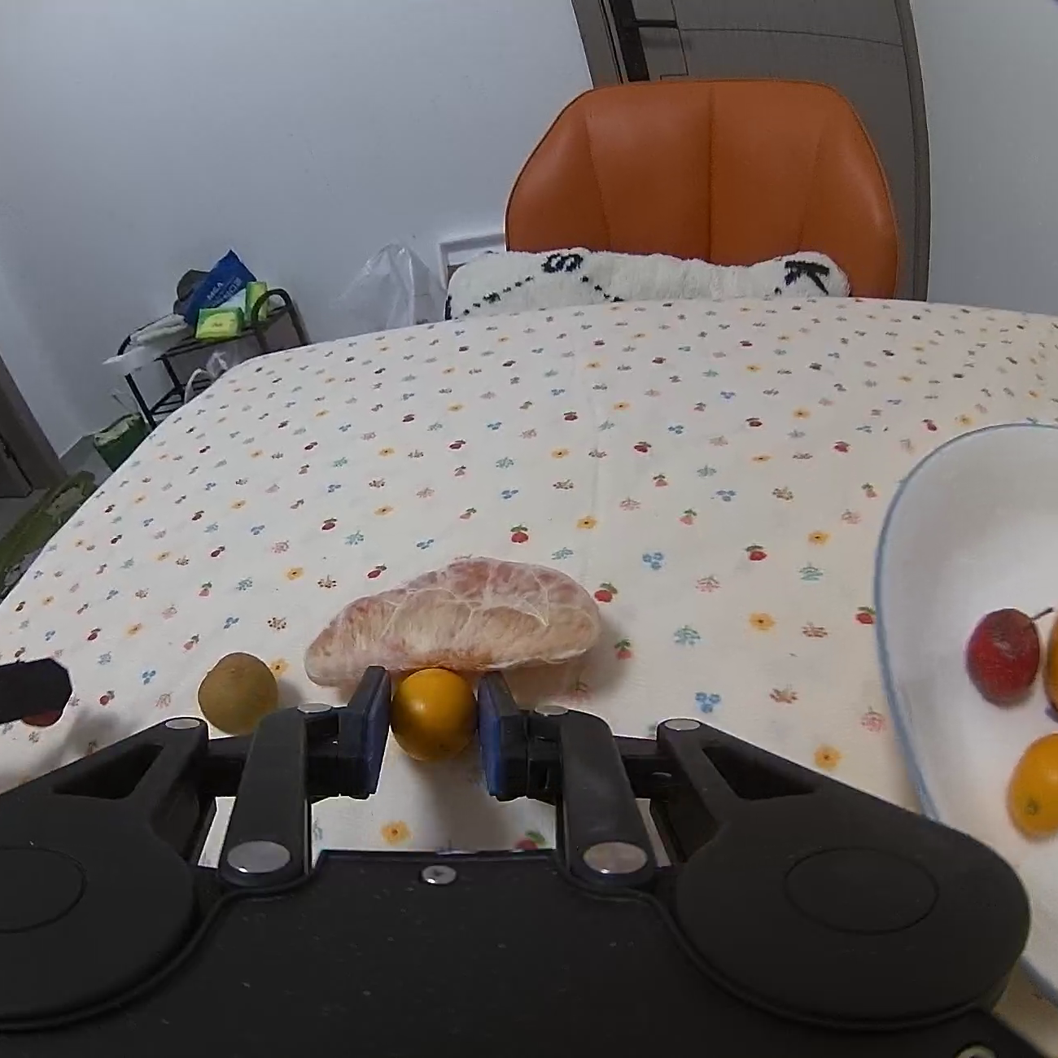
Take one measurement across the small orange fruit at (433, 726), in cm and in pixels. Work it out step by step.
Actual size ≈ 2.2 cm
Endpoints: (433, 667), (433, 761)
Apparent size = 761 − 667 = 94 px
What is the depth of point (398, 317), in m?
1.473
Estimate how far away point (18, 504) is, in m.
2.372
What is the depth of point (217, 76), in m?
1.295
